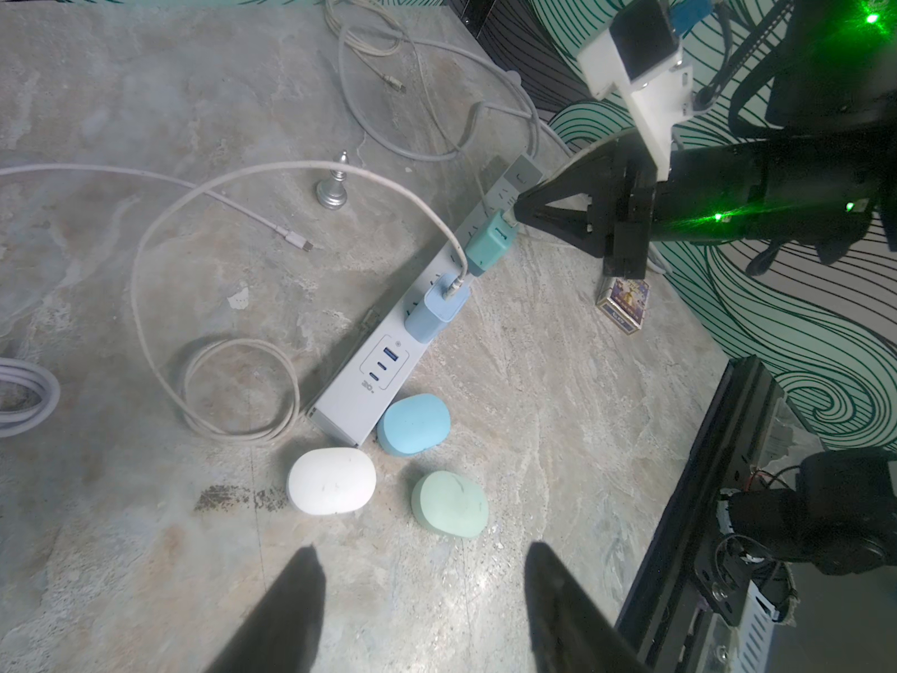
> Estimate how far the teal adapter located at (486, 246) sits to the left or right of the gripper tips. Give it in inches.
2.2 inches right
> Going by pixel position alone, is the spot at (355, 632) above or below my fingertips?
below
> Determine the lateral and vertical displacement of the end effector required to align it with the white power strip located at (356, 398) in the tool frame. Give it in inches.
1.9 inches left and 2.8 inches down
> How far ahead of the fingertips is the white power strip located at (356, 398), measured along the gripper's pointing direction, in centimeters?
16.6 centimeters
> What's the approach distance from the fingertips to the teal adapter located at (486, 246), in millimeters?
264 millimeters
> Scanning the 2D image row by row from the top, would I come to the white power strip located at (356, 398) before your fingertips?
yes
